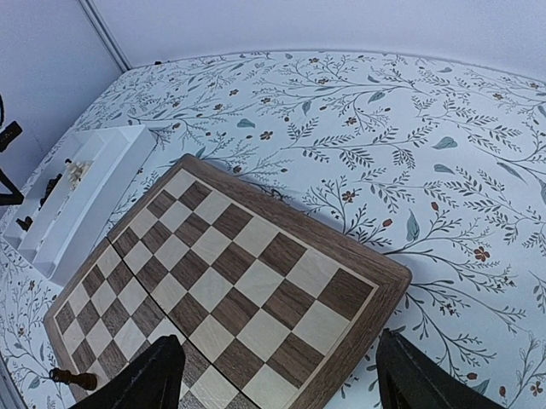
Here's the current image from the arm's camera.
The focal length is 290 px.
Work out where to send the fingers, relative to themselves, to reach the dark turned wooden chessman located at column 88, row 381. Tell me briefly.
=> Estimate: 17 cm left, 14 cm down and 4 cm forward.
Test item: indicate whether the chequered wooden board located at column 260, row 308 is located left or right of the gripper. Tell me briefly.
=> I'm going with left.
How far in the gripper's pointing direction does the chequered wooden board located at column 260, row 308 lie beyond the fingertips? Tell me briefly.
=> About 9 cm.
